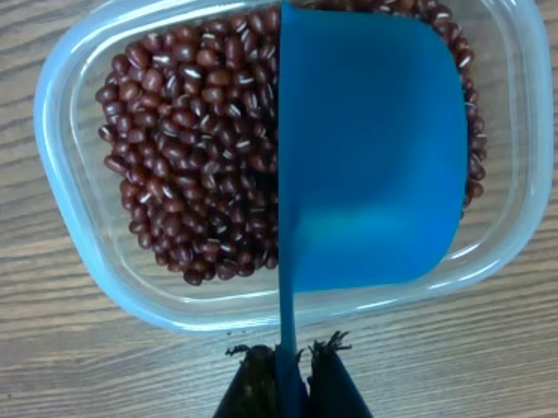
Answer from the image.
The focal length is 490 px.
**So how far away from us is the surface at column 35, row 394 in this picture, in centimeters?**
28.7 cm

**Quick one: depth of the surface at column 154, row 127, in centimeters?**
16.7 cm

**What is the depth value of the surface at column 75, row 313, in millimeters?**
265 mm

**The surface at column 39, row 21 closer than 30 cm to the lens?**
yep

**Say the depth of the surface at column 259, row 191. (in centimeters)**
17.7 cm

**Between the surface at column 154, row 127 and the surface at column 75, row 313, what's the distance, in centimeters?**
14.4 cm

